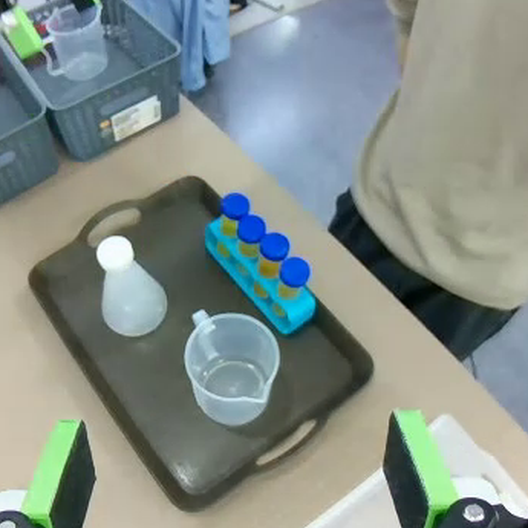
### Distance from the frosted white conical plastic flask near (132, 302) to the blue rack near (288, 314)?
18.3 cm

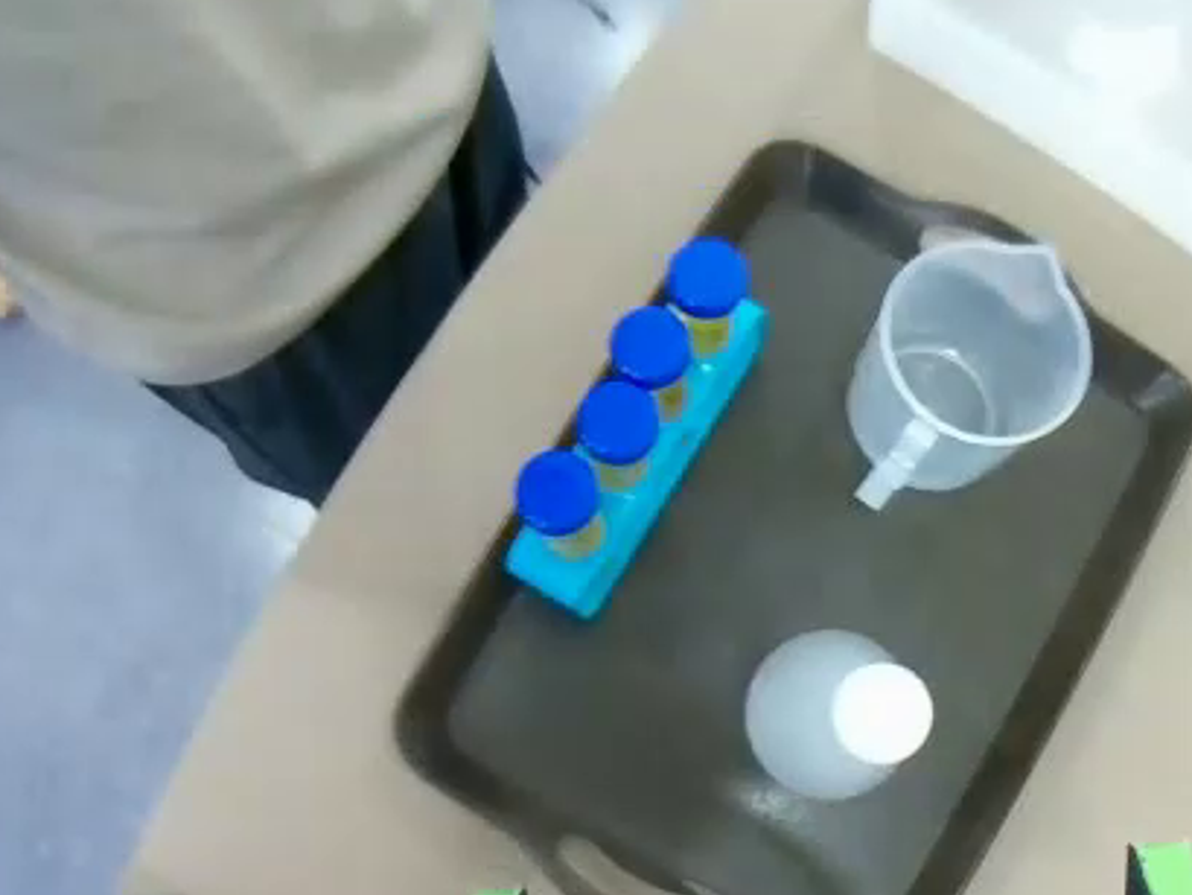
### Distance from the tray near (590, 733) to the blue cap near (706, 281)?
22.9 cm

